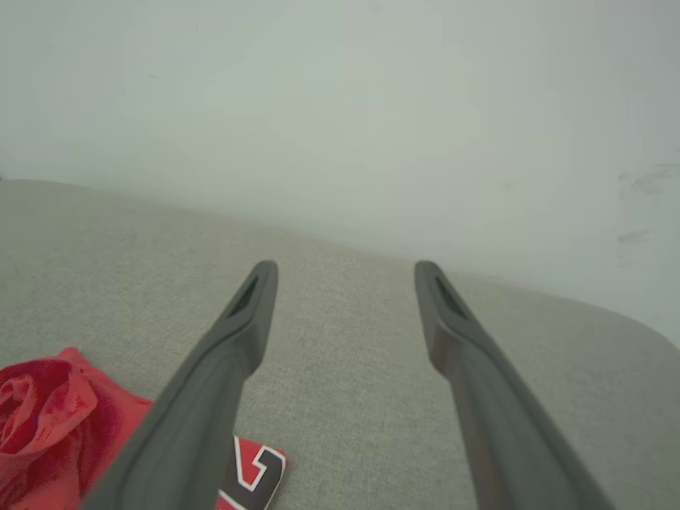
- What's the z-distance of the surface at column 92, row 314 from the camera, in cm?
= 33.6
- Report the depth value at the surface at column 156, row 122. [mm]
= 687
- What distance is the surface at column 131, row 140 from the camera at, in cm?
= 72.9
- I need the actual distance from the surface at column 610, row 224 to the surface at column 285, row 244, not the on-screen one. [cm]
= 50.8
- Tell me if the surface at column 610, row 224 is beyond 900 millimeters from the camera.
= no
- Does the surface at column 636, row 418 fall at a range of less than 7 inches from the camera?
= no
